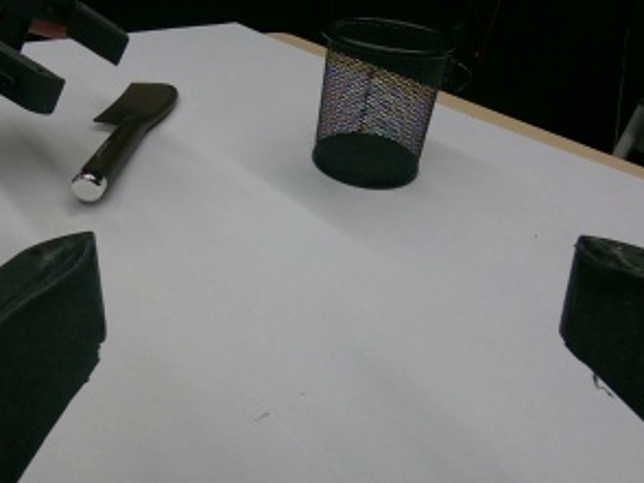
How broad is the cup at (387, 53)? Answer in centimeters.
I'd estimate 7.6 cm.

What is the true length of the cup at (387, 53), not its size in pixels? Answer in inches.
around 4.7 in

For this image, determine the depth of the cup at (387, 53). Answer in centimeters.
Looks like 29.2 cm.

